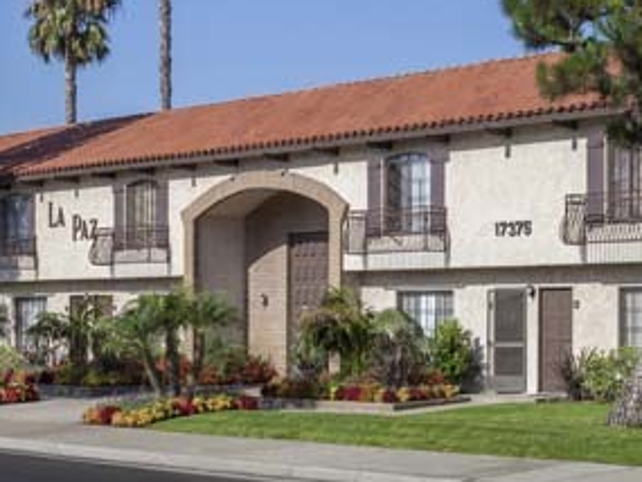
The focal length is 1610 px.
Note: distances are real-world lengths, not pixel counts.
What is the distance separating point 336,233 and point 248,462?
14595 millimetres

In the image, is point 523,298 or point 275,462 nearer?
point 275,462

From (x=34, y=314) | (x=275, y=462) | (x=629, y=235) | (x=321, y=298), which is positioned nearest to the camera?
(x=275, y=462)

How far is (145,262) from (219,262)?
2.07 m

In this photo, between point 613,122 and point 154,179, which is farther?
point 154,179

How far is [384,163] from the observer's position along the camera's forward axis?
3512 cm

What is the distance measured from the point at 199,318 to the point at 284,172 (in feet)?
23.1

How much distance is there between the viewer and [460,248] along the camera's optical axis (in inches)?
1313

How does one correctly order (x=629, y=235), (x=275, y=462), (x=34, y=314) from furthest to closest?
(x=34, y=314) → (x=629, y=235) → (x=275, y=462)

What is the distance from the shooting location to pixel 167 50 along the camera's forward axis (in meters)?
61.6

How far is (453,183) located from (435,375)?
13.4 ft

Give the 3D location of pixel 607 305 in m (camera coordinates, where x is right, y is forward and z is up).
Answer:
(5.52, 30.79, -1.25)

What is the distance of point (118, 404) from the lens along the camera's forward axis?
31105mm

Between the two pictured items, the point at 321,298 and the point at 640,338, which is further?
the point at 321,298

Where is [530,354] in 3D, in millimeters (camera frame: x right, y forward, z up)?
(4243, 32476, -2314)

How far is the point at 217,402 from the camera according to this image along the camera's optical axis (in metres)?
29.4

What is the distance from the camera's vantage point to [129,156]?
4154 cm

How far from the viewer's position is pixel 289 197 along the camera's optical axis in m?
38.8

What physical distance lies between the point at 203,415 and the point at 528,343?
7.61m

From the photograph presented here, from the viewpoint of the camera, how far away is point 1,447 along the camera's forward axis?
25.8 meters

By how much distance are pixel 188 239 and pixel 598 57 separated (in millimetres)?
19093

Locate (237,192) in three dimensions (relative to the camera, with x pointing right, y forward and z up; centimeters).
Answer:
(-194, 3830, 115)

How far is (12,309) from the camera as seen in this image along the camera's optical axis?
4681 centimetres
